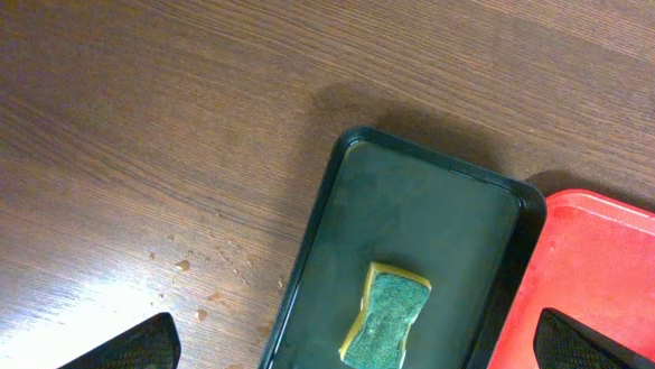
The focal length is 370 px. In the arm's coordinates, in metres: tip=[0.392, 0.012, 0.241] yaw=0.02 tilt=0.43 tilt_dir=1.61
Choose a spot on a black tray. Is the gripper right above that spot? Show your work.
Black tray: at (335, 202)
Going straight down, the gripper lands at: (361, 232)
Offset right in the image ≈ -0.025 m
Offset up in the image ≈ 0.029 m
Image right, in the arm's axes = (cos(yaw), sin(yaw)) = (cos(0.02), sin(0.02)) = (1.000, 0.020)
Image up, in the arm's axes = (-sin(yaw), cos(yaw)) = (-0.020, 1.000)
Move = offset right * image right + offset up * image up = -0.025 * (1.000, 0.020) + 0.029 * (-0.020, 1.000) = (-0.026, 0.029) m
Goal = tip + move = (0.392, 0.012) + (-0.026, 0.029) = (0.366, 0.041) m
Length of the move = sqrt((-0.026)^2 + 0.029^2) = 0.039 m
Lined up (within 0.02 m)? 0.039 >= 0.02, so no
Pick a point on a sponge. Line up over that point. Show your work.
Sponge: at (385, 321)
Going straight down, the gripper lands at: (361, 232)
Offset right in the image ≈ 0.021 m
Offset up in the image ≈ -0.076 m
Image right, in the arm's axes = (cos(yaw), sin(yaw)) = (cos(0.02), sin(0.02)) = (1.000, 0.020)
Image up, in the arm's axes = (-sin(yaw), cos(yaw)) = (-0.020, 1.000)
Move = offset right * image right + offset up * image up = 0.021 * (1.000, 0.020) + (-0.076) * (-0.020, 1.000) = (0.023, -0.076) m
Goal = tip + move = (0.392, 0.012) + (0.023, -0.076) = (0.415, -0.064) m
Length of the move = sqrt(0.023^2 + (-0.076)^2) = 0.079 m
Already lined up (within 0.02 m)? 0.079 >= 0.02, so no
